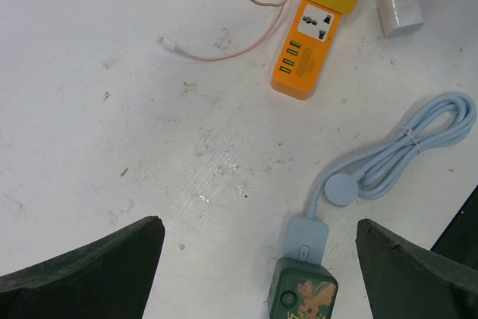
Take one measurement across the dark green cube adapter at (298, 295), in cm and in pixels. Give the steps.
True span: about 6.0 cm
Edges: (270, 289), (333, 304)
Span in pixels = sqrt((333 - 270)^2 + (304 - 289)^2) = 65 px
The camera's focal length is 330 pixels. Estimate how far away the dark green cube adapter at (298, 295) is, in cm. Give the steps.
Distance from the camera = focal length * true span / span in pixels = 330 * 6.0 / 65 = 30.5 cm
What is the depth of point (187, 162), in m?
0.39
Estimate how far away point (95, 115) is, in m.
0.38
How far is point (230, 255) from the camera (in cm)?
38.6
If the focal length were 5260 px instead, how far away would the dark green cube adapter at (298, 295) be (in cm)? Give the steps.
Distance from the camera = focal length * true span / span in pixels = 5260 * 6.0 / 65 = 485.5 cm
